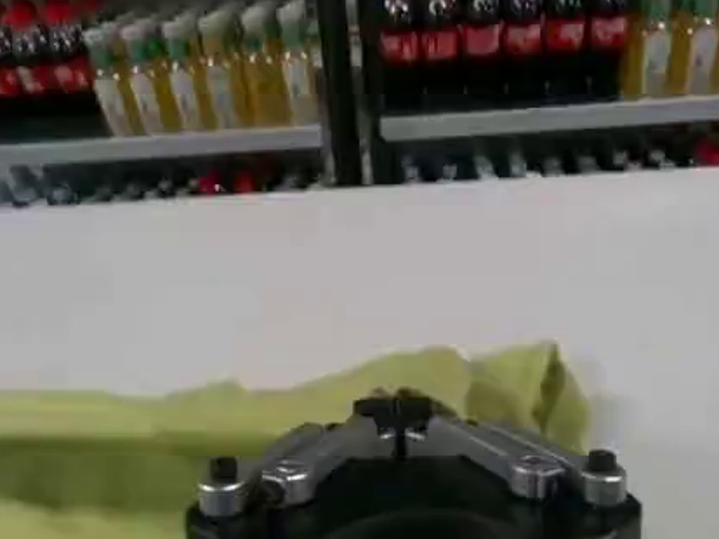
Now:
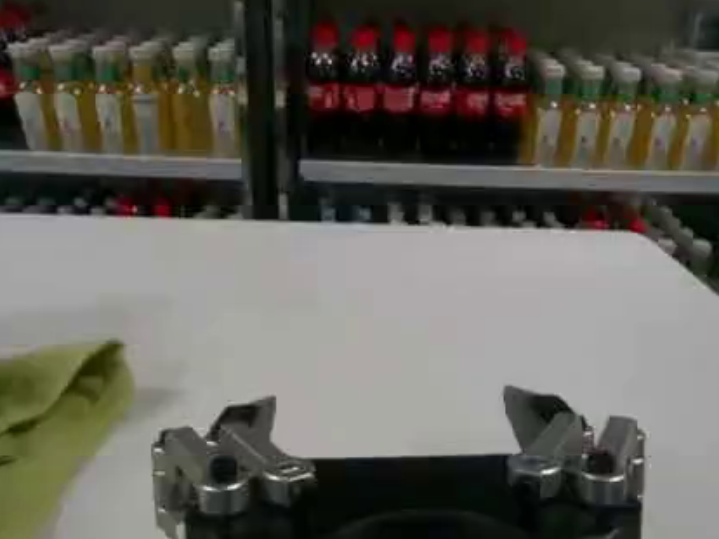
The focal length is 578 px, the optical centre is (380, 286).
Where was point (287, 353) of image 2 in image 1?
[403, 338]
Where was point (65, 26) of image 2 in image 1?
[134, 7]
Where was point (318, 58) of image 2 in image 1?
[392, 5]
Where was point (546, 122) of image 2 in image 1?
[652, 47]
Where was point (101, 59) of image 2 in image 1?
[171, 36]
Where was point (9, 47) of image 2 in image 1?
[84, 36]
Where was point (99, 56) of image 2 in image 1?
[169, 33]
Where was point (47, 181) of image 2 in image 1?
[132, 167]
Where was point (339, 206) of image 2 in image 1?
[422, 164]
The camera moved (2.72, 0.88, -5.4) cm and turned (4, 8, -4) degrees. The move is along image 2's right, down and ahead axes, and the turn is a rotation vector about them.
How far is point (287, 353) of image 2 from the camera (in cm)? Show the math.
Match in image 1: (403, 338)
Lens distortion: small
Corrected for the turn = (403, 338) rotated by (-4, -8, 4) degrees = (317, 378)
Parallax in x = 317 - 287 = 30 px
Pixels from centre = 317 - 380 = -63 px
Depth = (focal length × move right - pixels from centre × move ahead) / parallax = (578 × 2.72 - (-63) × (-5.4)) / 30 = (1572.16 - 340.2) / 30 = 1231.96 / 30 = 41.1 cm
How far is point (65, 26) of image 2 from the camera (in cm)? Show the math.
Match in image 1: (134, 7)
Lens distortion: small
Corrected for the turn = (134, 7) rotated by (-4, -8, 4) degrees = (62, 18)
Parallax in y = 18 - 26 = -8 px, too small to triangulate
Depth by eye ≈ 127.1 cm
